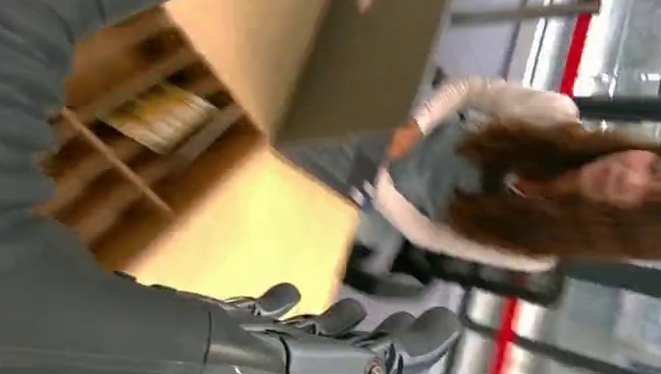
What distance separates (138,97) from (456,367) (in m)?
3.604

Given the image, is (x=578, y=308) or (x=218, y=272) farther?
(x=578, y=308)

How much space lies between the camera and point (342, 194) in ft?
2.159

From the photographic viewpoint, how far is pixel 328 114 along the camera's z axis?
44.2 cm

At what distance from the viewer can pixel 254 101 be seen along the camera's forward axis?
1.613ft

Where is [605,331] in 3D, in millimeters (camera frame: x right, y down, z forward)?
(1880, 985, 2800)

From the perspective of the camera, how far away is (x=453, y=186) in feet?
3.066

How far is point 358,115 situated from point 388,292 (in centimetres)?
71.0

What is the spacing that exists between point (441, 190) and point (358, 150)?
13.96 inches

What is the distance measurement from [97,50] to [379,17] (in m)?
0.259

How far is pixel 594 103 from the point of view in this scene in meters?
3.260

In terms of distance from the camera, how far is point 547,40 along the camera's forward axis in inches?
141.07

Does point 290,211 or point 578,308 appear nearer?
point 290,211

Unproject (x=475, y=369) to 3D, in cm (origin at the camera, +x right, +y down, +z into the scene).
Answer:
(116.0, 146.2, 330.7)

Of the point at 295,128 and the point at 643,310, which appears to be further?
the point at 643,310

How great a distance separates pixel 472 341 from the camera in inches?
132.59

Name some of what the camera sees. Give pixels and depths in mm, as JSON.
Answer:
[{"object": "yellowish card", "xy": [156, 114], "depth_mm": 295}]

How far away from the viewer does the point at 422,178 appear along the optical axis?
973 millimetres
